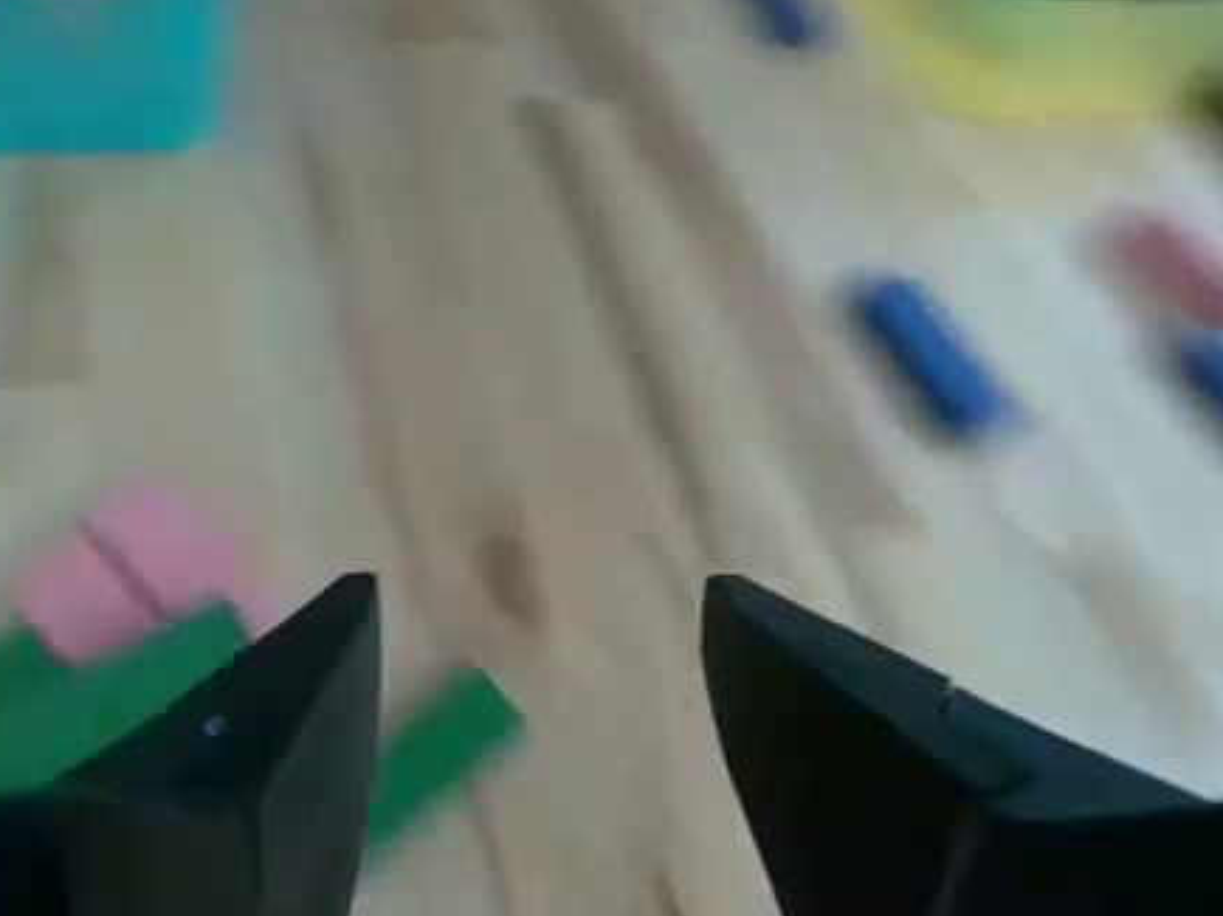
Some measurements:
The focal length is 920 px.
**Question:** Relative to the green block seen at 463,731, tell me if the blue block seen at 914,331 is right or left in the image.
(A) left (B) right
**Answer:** (B)

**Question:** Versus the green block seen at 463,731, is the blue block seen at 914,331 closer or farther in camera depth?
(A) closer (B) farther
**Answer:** (B)

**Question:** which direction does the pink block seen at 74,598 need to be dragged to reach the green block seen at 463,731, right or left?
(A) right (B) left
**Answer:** (A)

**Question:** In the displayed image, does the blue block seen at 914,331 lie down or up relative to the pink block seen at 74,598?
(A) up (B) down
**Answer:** (A)

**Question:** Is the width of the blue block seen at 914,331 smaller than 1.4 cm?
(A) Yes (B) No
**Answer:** (B)

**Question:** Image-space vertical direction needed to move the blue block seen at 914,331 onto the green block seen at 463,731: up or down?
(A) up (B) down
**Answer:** (B)

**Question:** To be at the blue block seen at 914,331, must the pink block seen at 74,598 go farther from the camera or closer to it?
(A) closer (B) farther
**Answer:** (B)

